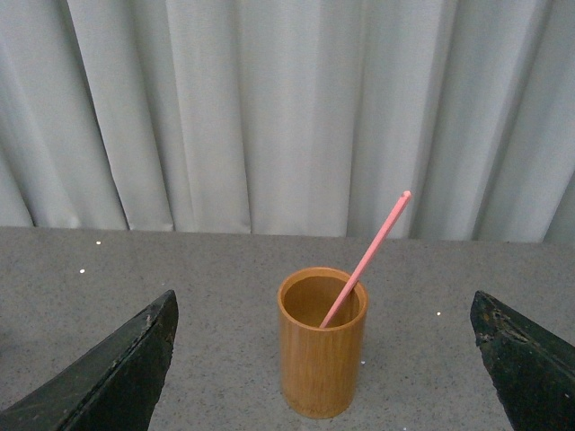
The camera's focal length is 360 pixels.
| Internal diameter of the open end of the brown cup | 7 centimeters |
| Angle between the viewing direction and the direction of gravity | 59° |
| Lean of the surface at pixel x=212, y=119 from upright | 2° |
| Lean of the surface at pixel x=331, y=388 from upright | 1° |
